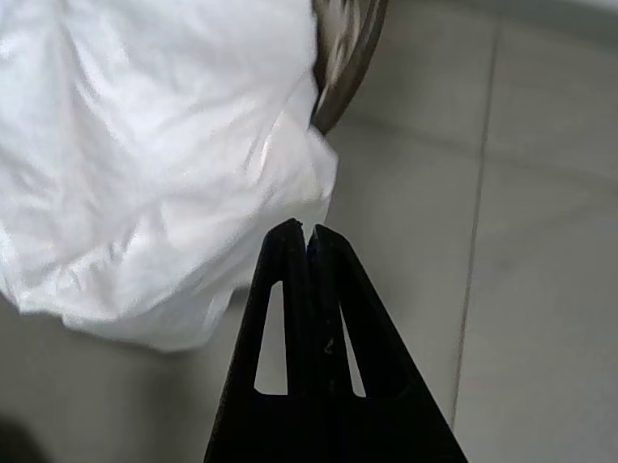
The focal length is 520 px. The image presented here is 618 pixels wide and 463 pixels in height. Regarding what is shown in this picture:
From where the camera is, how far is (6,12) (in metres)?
0.34

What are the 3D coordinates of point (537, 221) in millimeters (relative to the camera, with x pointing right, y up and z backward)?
(299, 13, -725)

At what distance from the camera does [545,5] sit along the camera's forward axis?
0.81m

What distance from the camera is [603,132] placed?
78.1cm

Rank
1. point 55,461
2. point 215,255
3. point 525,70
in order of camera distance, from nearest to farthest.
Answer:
1. point 215,255
2. point 55,461
3. point 525,70

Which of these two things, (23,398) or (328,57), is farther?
(23,398)

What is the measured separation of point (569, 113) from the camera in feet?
2.57

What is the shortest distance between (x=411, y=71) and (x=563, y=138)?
23.1 centimetres

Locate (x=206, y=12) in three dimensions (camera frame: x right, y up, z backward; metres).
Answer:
(-0.073, 0.154, -0.370)

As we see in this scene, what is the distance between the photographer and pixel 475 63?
0.78 metres

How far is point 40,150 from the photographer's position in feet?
1.04

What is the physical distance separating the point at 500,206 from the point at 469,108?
0.476 ft

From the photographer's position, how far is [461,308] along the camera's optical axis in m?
0.67

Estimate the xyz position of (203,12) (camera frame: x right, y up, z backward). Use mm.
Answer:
(-75, 154, -369)

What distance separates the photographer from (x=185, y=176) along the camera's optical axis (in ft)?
1.04

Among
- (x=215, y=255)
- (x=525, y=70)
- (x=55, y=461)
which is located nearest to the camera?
(x=215, y=255)

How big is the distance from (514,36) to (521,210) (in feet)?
0.88

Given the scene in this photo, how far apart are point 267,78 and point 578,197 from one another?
0.56 meters

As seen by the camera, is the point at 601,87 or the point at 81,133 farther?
the point at 601,87

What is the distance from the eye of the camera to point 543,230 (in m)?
0.72

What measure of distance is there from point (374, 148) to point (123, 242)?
1.576ft

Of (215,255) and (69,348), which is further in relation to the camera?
(69,348)

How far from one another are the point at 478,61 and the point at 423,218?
0.848 feet
